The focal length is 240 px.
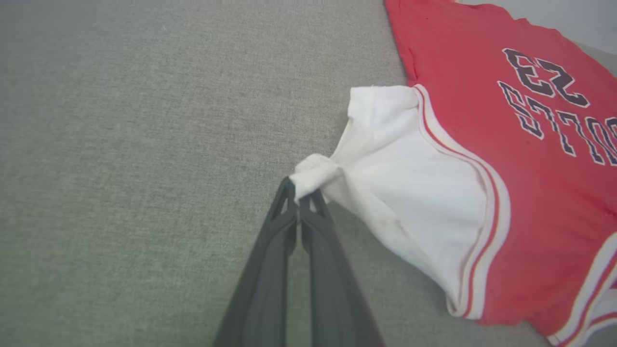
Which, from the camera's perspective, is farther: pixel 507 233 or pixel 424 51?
pixel 424 51

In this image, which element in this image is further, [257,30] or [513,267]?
[257,30]

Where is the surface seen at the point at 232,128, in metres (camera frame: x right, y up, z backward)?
(-0.050, 0.025, -0.158)

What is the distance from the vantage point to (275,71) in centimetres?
19.0

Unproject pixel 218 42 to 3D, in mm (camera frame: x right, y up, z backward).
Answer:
(-76, 107, -202)

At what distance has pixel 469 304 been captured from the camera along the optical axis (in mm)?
123

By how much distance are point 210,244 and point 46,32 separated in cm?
25.7

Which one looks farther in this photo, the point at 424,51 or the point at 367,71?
the point at 424,51

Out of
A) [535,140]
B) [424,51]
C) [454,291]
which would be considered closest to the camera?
[454,291]

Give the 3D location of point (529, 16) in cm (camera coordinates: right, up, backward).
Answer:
(36.3, 24.4, -36.0)

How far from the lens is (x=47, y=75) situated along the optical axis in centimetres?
16.8

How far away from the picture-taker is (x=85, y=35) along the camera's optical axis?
19.5 centimetres

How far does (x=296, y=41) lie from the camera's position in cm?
21.5

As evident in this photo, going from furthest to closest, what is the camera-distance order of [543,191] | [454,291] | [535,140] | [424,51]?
[424,51]
[535,140]
[543,191]
[454,291]

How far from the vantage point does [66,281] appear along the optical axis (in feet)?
0.37

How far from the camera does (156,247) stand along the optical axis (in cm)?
12.4

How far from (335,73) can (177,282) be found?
0.596 feet

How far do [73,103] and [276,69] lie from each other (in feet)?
0.48

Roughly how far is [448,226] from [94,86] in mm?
253

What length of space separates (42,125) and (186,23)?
139 millimetres

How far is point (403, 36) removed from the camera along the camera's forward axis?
9.40 inches

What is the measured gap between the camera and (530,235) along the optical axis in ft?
0.46

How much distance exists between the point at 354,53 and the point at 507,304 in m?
0.21
